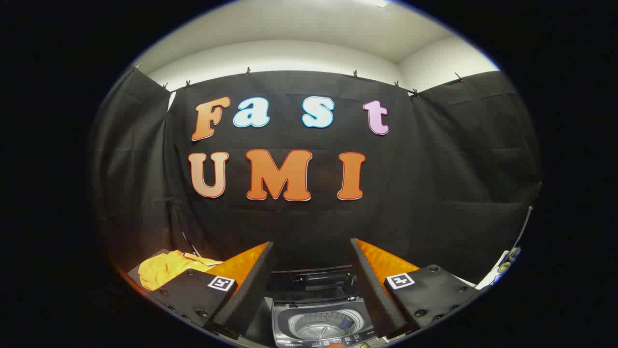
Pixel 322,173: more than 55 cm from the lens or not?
yes
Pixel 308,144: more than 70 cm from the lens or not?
yes
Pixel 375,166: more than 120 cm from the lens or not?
no
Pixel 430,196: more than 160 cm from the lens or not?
no
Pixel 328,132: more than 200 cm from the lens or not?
no
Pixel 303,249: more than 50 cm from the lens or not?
yes
